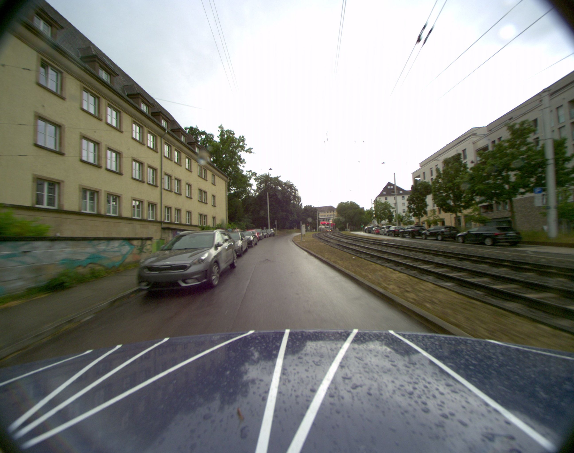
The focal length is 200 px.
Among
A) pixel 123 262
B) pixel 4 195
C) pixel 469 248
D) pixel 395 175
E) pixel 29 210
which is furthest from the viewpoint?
pixel 395 175

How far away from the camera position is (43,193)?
41.3ft

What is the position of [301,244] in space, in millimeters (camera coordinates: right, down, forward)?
(1147, 1395, 17826)

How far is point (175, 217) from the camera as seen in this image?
82.5 ft

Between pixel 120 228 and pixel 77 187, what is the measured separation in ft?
14.0

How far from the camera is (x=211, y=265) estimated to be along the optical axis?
17.5 ft

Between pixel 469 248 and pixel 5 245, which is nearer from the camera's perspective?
pixel 5 245

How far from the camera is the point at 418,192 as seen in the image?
95.2 ft

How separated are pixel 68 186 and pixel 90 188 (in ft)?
4.40

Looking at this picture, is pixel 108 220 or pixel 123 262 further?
pixel 108 220

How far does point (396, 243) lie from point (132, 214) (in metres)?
24.1

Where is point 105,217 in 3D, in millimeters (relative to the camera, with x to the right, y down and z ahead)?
(-14442, -878, 15978)

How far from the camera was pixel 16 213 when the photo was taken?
11.2 meters

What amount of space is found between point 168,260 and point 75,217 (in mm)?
14924

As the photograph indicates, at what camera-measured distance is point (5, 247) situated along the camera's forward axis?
413 centimetres

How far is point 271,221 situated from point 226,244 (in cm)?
5319

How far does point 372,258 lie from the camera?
9298 mm

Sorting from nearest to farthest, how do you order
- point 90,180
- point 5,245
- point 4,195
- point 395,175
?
point 5,245 < point 4,195 < point 90,180 < point 395,175

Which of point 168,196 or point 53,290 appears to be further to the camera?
point 168,196

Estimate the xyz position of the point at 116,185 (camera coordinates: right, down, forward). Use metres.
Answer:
(-14.65, -3.65, 17.21)

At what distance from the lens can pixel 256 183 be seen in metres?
60.3

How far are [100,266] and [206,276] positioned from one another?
13.8 feet

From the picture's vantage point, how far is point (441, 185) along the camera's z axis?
2427 cm
